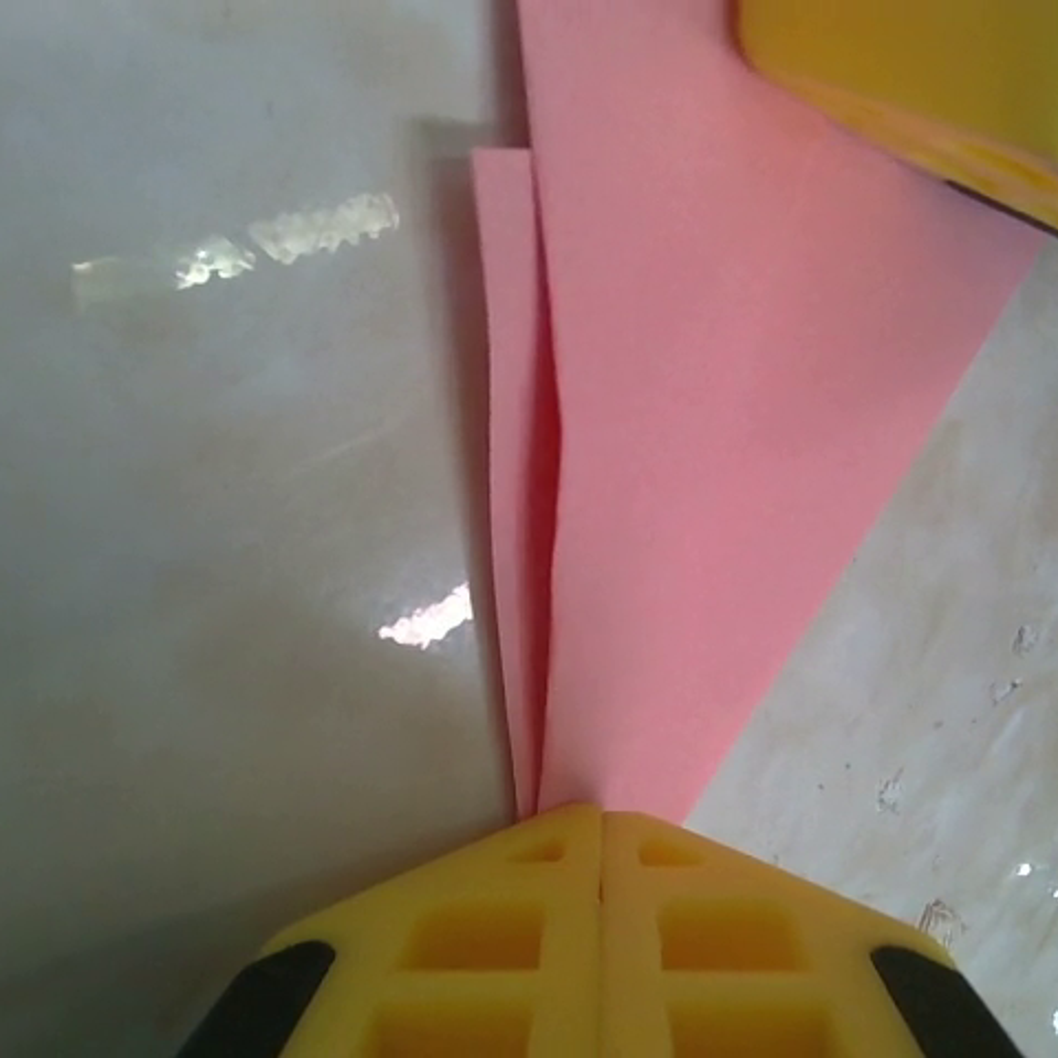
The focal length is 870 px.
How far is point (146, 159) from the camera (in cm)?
5.6
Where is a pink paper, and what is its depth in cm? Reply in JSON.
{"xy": [525, 430], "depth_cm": 7.9}
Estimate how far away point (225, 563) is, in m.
0.065
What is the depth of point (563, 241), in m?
0.077
